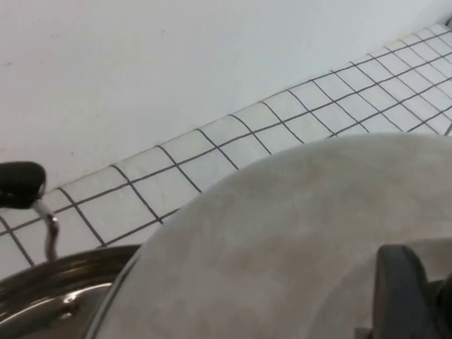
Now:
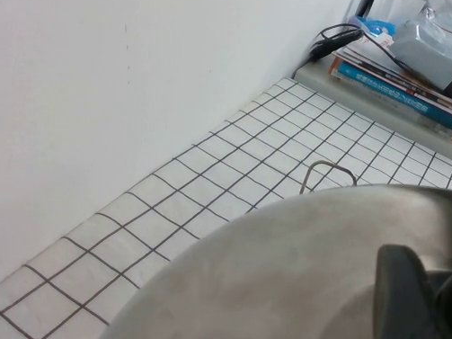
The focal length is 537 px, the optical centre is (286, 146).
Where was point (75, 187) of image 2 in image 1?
[217, 80]
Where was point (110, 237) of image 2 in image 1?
[239, 140]
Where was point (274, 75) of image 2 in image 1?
[427, 18]
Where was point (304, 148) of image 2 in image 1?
[447, 99]
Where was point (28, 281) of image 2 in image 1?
[159, 161]
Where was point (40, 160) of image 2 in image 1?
[192, 40]
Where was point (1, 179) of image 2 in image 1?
[154, 49]
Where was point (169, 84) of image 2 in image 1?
out of view
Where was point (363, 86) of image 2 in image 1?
out of view
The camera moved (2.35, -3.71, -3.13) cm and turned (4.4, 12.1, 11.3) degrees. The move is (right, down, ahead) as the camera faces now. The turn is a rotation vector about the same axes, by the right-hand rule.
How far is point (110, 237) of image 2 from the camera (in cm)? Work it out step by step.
Same point in image 1: (239, 140)
Lens distortion: small
With the camera's turn undone = (239, 140) rotated by (-4.4, -12.1, -11.3) degrees = (125, 203)
Shift in y = 203 − 237 = -34 px
Pixels from centre = 203 − 146 = 57 px
Depth = (focal length × move down − pixels from centre × move ahead) / shift = (537 × (-3.71) − 57 × (-3.13)) / (-34) = (-1992.27 − (-178.41)) / (-34) = -1813.86 / (-34) = 53.3 cm
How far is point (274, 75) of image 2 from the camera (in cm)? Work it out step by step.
Same point in image 1: (427, 18)
Lens distortion: small
With the camera's turn undone = (427, 18) rotated by (-4.4, -12.1, -11.3) degrees = (288, 51)
Shift in y = 51 − 75 = -24 px
Pixels from centre = 51 − 146 = -95 px
Depth = (focal length × move down − pixels from centre × move ahead) / shift = (537 × (-3.71) − (-95) × (-3.13)) / (-24) = (-1992.27 − 297.35) / (-24) = -2289.62 / (-24) = 95.4 cm
